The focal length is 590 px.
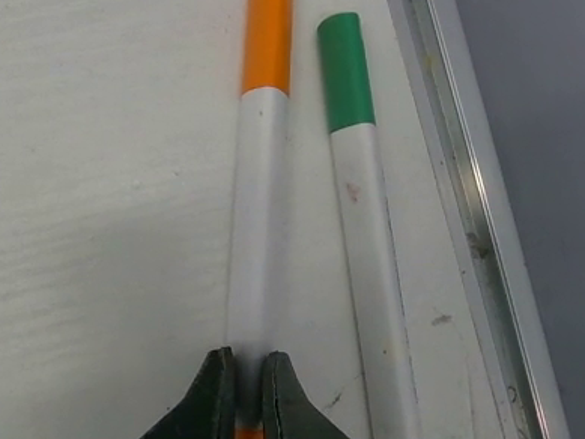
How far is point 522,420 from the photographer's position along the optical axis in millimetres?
194

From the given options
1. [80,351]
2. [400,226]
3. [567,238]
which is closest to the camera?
[80,351]

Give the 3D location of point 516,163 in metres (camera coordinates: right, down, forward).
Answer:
(0.077, -0.019, 0.210)

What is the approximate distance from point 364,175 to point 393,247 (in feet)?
0.07

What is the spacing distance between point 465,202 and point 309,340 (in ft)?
0.25

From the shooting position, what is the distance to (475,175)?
20.3 centimetres

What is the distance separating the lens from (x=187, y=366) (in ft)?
0.50

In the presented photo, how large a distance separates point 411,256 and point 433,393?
4.0cm

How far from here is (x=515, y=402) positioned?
19.5 cm

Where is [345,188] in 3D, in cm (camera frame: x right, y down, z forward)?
(1.4, -0.8, 16.2)

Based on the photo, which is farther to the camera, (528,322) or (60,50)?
(528,322)

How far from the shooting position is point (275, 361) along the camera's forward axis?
0.13 m

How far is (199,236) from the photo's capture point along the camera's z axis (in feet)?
0.51

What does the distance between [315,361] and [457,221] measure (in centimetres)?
7.1

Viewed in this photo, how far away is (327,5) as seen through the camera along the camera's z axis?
0.17 metres

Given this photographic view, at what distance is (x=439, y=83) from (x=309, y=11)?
0.186ft

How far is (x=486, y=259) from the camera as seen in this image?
0.664 feet

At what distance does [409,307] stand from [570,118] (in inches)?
3.03

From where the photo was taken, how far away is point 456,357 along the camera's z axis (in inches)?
6.79

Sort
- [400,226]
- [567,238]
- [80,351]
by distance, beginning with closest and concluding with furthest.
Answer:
1. [80,351]
2. [400,226]
3. [567,238]

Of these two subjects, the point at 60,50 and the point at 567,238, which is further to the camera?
the point at 567,238

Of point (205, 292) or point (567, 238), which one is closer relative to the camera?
point (205, 292)

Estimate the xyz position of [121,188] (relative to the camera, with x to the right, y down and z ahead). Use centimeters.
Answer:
(-4.4, -0.8, 15.1)
